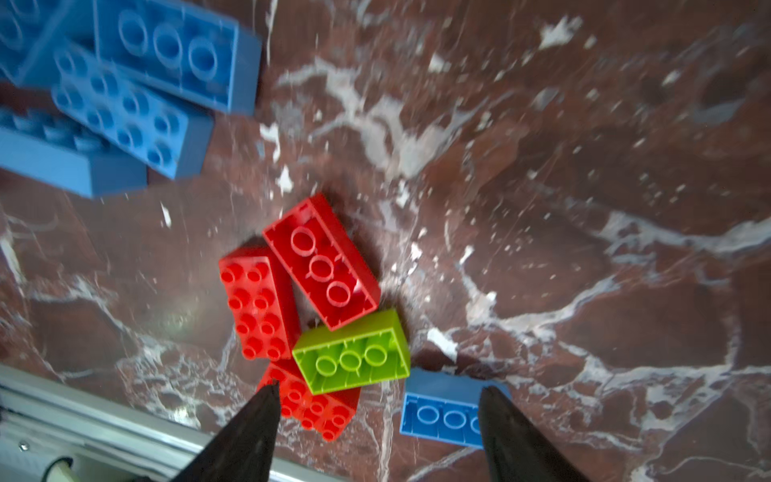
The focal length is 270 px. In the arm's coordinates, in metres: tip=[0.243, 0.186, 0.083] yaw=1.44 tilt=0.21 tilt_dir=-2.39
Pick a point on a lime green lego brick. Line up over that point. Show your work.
Lime green lego brick: at (357, 355)
Spot straight below the gripper: (392, 287)
Error right in the image ≈ -0.018 m
Error up in the image ≈ -0.033 m
Image right, in the arm's axes = (cos(yaw), sin(yaw)) = (cos(1.44), sin(1.44)) = (0.130, 0.991)
Image up, in the arm's axes = (-sin(yaw), cos(yaw)) = (-0.991, 0.130)
Move = error right × image right + error up × image up = -0.018 × (0.130, 0.991) + (-0.033) × (-0.991, 0.130) = (0.030, -0.022) m
New position = tip + move = (0.243, 0.186) + (0.030, -0.022) = (0.273, 0.164) m
Distance to move = √(0.030² + (-0.022)²) = 0.037 m
Already lined up (within 0.02 m)? 0.037 ≥ 0.02, so no
